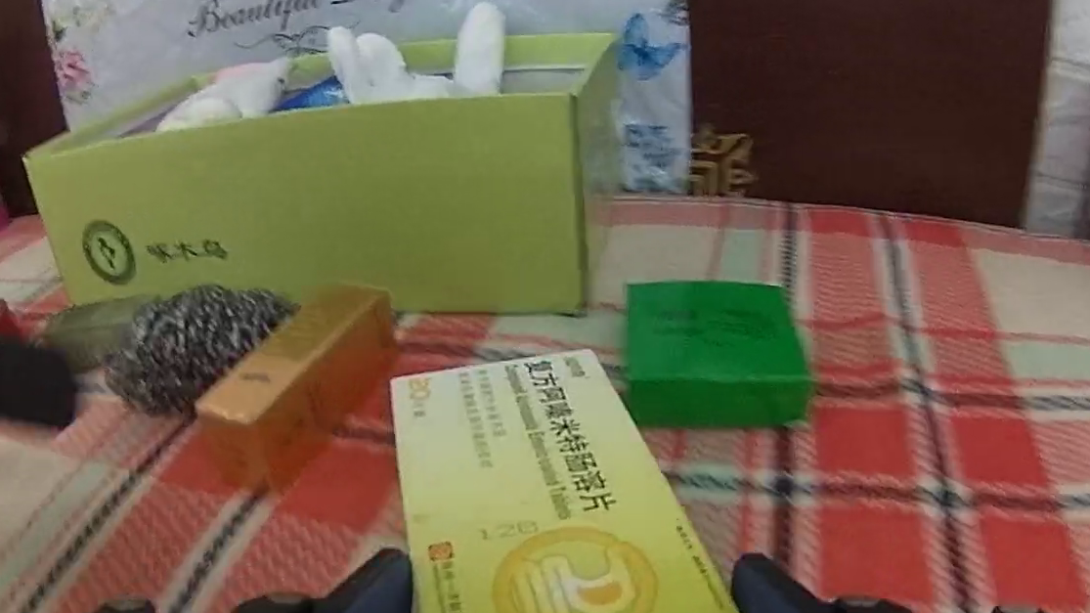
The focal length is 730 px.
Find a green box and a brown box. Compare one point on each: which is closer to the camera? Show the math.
Green box: at (716, 356), depth ≈ 22.7 cm
Brown box: at (286, 395), depth ≈ 20.5 cm
Depths: 20.5 < 22.7
Closer to the camera: brown box
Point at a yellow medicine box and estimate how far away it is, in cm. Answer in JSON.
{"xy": [569, 593], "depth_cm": 12.9}
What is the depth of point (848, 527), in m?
0.19
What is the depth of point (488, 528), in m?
0.14
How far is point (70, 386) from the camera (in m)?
0.12
